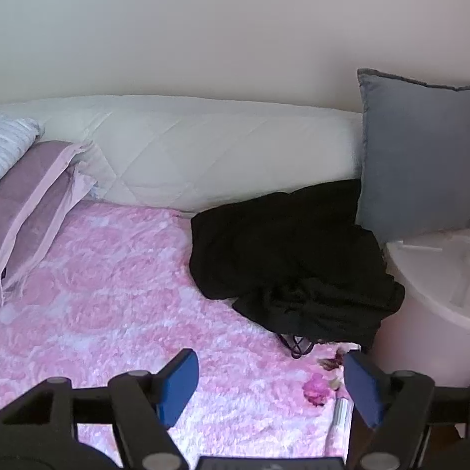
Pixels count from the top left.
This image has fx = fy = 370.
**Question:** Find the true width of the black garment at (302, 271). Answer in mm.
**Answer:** 386 millimeters

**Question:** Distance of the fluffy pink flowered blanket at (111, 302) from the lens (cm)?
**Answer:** 71.7 centimeters

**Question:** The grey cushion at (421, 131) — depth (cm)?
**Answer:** 76.3 centimeters

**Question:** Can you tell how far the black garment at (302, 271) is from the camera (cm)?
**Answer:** 71.1 centimeters

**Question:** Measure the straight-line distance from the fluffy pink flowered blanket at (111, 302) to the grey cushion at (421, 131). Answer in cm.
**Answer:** 77.7 centimeters

